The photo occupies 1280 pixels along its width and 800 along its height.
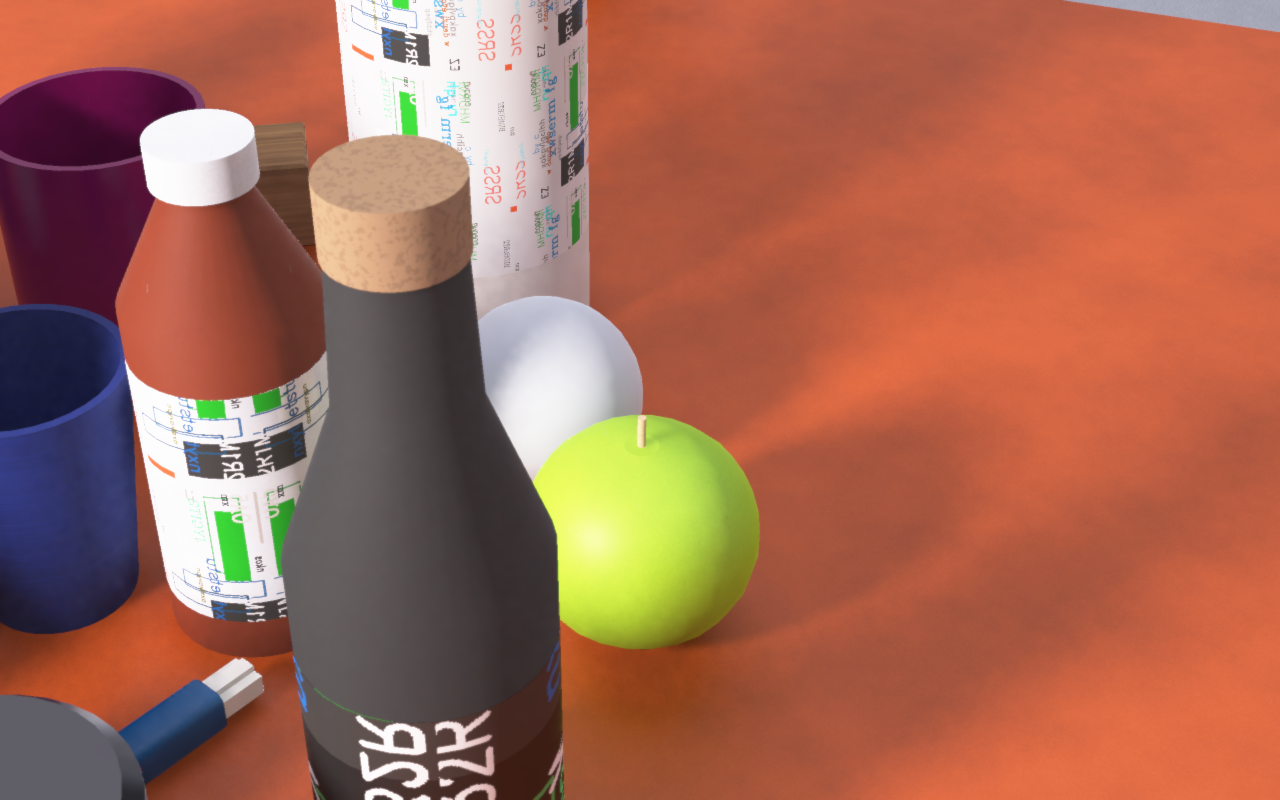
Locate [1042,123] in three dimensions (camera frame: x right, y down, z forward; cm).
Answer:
(18.5, -12.7, 85.3)

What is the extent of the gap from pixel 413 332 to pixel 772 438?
0.323m

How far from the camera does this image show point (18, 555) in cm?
55.3

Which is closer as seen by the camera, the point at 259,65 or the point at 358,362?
the point at 358,362

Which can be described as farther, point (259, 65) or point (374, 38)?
point (259, 65)

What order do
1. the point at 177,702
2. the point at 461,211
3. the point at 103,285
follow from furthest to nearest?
the point at 103,285, the point at 177,702, the point at 461,211

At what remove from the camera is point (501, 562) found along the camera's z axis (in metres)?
0.383

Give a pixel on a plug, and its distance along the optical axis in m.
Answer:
(190, 717), 0.532 m

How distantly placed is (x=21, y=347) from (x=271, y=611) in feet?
0.378

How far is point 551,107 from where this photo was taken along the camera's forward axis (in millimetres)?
645

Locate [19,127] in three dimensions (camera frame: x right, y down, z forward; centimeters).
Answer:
(-23.3, -10.3, 69.8)

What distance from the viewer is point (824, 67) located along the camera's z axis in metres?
0.897

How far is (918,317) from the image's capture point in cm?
72.4

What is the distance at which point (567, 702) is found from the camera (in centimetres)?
55.6

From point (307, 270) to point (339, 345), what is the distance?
16.8 cm

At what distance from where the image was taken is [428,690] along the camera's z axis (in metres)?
0.387

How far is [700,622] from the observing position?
550 millimetres

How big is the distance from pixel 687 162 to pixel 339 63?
0.628 ft
